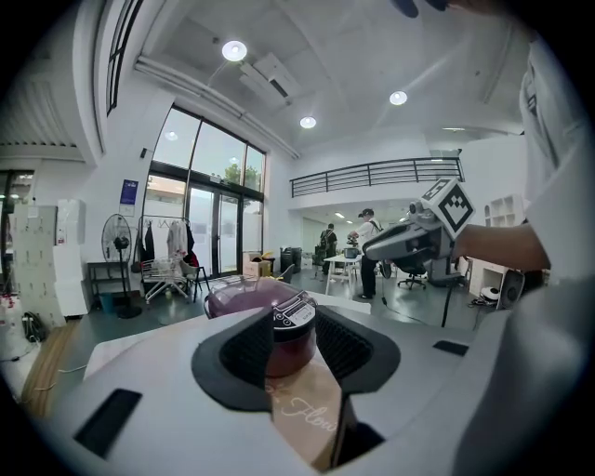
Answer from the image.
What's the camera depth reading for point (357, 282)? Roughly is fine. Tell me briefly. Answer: Around 3.4 metres.
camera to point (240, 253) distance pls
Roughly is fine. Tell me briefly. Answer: 4.1 metres.
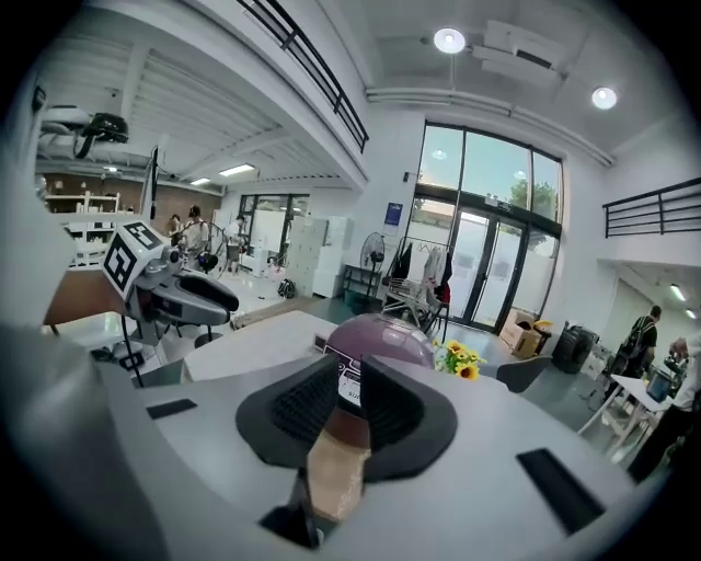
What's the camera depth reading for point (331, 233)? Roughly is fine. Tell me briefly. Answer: Around 3.4 metres.
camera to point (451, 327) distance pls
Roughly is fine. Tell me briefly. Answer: 3.1 metres.
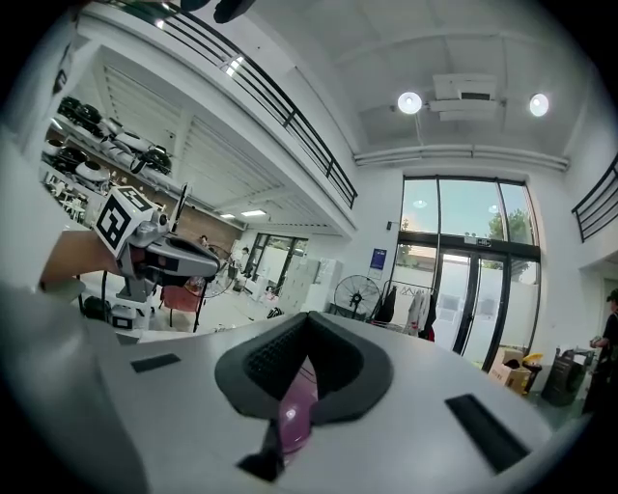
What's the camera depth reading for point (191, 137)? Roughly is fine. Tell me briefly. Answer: Around 1.7 metres.
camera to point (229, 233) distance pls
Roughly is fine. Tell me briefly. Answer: 5.9 metres.
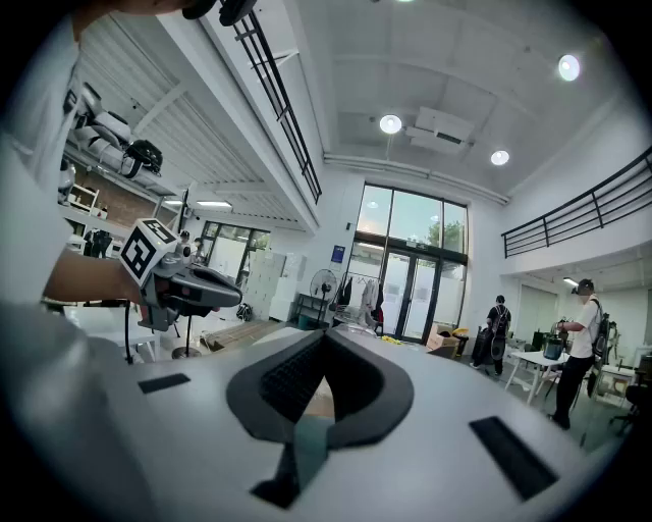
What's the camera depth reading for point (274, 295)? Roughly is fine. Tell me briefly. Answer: Around 3.6 metres.
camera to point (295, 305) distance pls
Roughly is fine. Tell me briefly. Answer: 3.8 metres.
